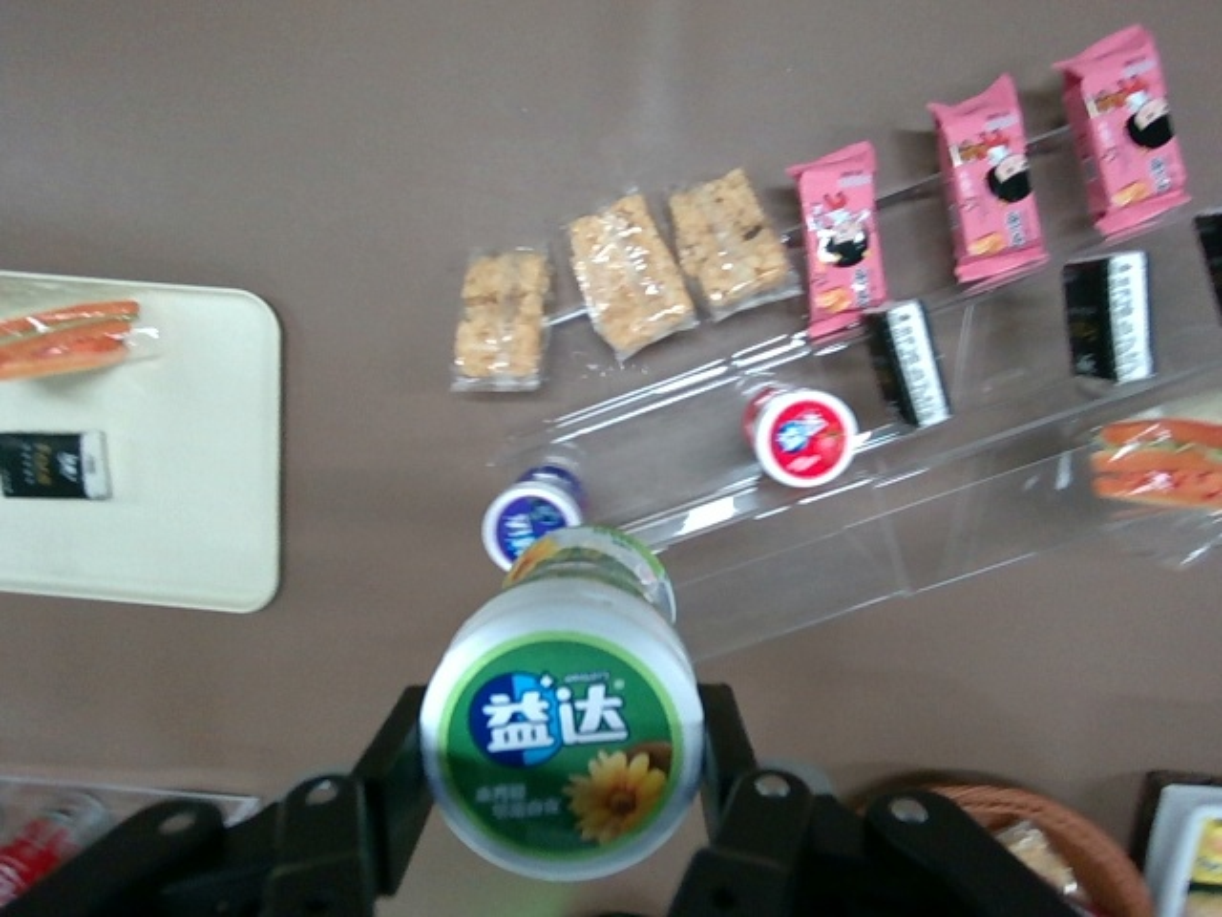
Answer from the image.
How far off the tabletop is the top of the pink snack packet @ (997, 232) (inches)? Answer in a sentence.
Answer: Measured up from the tabletop, the highest point of the pink snack packet @ (997, 232) is at 2.7 in.
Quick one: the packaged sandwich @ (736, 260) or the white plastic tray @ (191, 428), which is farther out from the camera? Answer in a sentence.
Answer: In this photo, of the white plastic tray @ (191, 428) and the packaged sandwich @ (736, 260), the more distant one is the white plastic tray.
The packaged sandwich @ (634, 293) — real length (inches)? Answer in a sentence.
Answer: At its longest, the packaged sandwich @ (634, 293) measures roughly 4.2 in.
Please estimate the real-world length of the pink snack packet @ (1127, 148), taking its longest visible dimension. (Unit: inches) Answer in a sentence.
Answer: Based on the photo, the length of the pink snack packet @ (1127, 148) is estimated at 4.8 in.
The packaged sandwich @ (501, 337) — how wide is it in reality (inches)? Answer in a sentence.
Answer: To fit around the packaged sandwich @ (501, 337), the fingers should spread 2.4 in.
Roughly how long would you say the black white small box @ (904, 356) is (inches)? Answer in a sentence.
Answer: The longest side of the black white small box @ (904, 356) is approximately 2.9 in.
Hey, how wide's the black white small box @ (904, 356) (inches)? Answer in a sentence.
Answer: The estimated width of the black white small box @ (904, 356) is 1.4 in.
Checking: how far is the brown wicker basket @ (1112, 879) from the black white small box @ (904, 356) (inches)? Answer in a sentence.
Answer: The real-world distance between the brown wicker basket @ (1112, 879) and the black white small box @ (904, 356) is approximately 19.4 in.
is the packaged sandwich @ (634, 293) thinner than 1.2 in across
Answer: No.
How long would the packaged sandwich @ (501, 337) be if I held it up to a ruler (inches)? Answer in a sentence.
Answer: Based on the photo, the length of the packaged sandwich @ (501, 337) is estimated at 4.2 in.
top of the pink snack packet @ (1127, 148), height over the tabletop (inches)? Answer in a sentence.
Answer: Measured up from the tabletop, the highest point of the pink snack packet @ (1127, 148) is at 2.6 in.
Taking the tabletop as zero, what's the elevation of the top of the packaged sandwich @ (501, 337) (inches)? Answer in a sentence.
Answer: Measured up from the tabletop, the highest point of the packaged sandwich @ (501, 337) is at 2.2 in.
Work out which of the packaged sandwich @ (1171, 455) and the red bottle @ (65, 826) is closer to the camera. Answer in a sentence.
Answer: Of the red bottle @ (65, 826) and the packaged sandwich @ (1171, 455), the one nearer the lens is the packaged sandwich.
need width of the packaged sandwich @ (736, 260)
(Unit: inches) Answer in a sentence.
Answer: The real width of the packaged sandwich @ (736, 260) is roughly 2.7 in.
